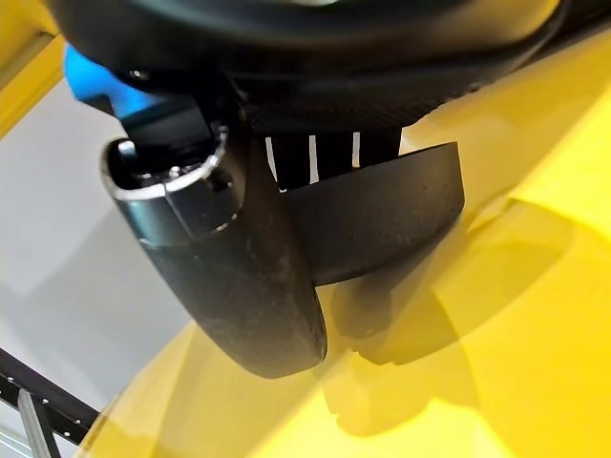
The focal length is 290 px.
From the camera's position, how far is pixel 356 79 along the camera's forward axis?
4.9cm

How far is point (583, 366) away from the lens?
6.0 centimetres

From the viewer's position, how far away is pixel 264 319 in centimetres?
6.9

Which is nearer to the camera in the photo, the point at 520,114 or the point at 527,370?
the point at 527,370

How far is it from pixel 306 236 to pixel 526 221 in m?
0.069

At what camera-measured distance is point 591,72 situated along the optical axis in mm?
117

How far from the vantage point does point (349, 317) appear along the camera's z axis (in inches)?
4.40

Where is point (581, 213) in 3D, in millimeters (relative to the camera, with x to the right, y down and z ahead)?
(77, -6, 79)

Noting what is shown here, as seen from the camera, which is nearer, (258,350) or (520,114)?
(258,350)

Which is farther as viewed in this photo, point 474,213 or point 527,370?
point 474,213

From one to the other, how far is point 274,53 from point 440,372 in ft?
0.280

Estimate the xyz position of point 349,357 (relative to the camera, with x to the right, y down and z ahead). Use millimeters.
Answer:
(17, 44, 104)

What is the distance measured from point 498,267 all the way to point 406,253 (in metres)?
0.028

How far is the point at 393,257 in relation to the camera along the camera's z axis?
0.085m

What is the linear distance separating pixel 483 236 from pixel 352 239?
49 mm

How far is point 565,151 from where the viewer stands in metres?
0.098

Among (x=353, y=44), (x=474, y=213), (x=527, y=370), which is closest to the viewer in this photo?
(x=353, y=44)

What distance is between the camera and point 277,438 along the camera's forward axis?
10.6cm

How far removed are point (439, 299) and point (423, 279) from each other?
0.033 feet

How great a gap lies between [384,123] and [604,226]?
6.3cm

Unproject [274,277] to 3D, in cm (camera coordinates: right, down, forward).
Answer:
(-0.6, 0.9, 6.4)

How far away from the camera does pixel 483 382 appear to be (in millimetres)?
71

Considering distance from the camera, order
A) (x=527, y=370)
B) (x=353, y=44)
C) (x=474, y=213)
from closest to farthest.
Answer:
(x=353, y=44) → (x=527, y=370) → (x=474, y=213)
